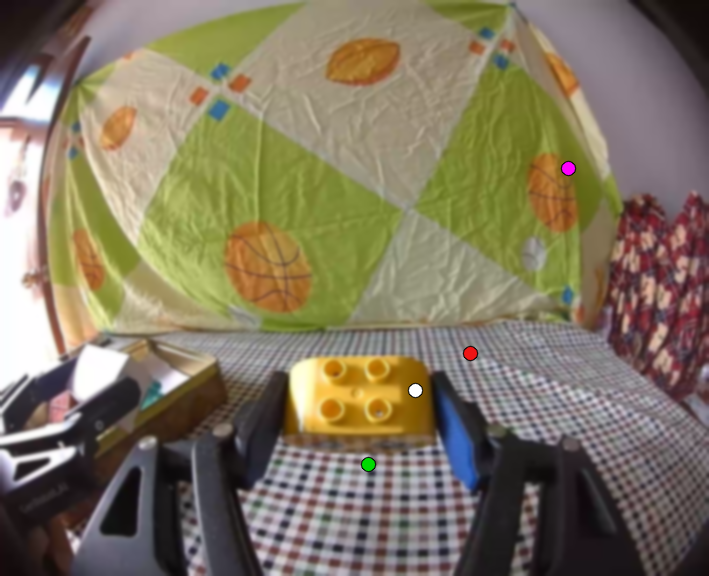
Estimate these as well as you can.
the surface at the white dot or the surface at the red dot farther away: the surface at the red dot
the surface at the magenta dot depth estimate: 372 millimeters
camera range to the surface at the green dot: 199 millimeters
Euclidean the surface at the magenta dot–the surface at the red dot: 433 millimeters
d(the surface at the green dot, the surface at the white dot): 146 millimeters
